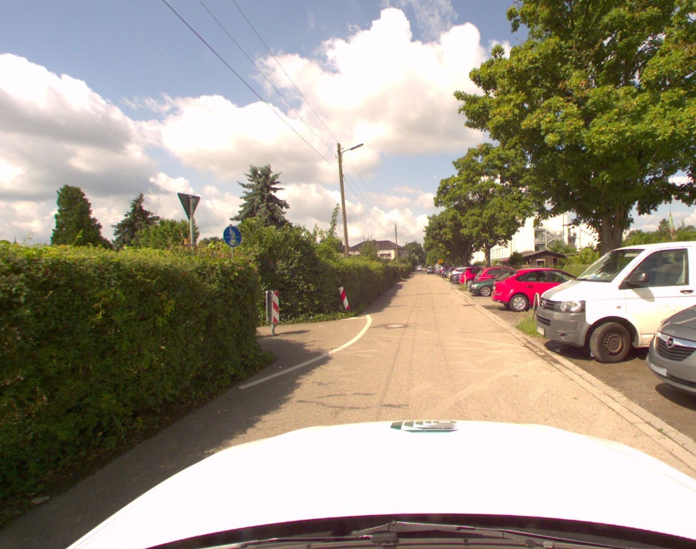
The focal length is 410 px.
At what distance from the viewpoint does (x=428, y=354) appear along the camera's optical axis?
277 inches

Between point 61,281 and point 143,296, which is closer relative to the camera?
point 61,281

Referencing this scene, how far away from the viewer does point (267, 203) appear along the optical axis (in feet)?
149

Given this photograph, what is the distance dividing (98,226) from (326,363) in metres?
56.1

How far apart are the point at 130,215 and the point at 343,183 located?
103 feet

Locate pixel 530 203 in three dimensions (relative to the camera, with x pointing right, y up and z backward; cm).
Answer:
(1119, 424, -2299)

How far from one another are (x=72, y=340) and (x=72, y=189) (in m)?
58.2

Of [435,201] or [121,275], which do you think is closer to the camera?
[121,275]

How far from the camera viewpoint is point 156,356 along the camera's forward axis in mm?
4342

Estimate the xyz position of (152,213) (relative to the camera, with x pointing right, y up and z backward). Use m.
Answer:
(-18.70, 5.96, -44.05)

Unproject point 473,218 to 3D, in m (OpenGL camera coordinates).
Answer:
(7.57, 3.31, -23.19)

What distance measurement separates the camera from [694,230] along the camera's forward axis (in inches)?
786

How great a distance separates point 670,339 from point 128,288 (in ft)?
18.0

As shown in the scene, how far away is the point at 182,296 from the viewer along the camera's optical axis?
187 inches

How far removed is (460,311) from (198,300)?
33.2 feet

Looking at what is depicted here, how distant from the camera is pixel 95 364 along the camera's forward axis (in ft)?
12.6

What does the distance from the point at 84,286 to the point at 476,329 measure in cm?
798

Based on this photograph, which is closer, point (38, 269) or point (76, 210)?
point (38, 269)

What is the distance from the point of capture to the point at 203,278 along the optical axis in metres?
5.45

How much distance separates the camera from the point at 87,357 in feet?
12.3

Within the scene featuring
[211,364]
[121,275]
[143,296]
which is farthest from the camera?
[211,364]

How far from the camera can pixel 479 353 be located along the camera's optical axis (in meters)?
6.93

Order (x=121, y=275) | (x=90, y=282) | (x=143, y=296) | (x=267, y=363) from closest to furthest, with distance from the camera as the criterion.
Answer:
(x=90, y=282), (x=121, y=275), (x=143, y=296), (x=267, y=363)
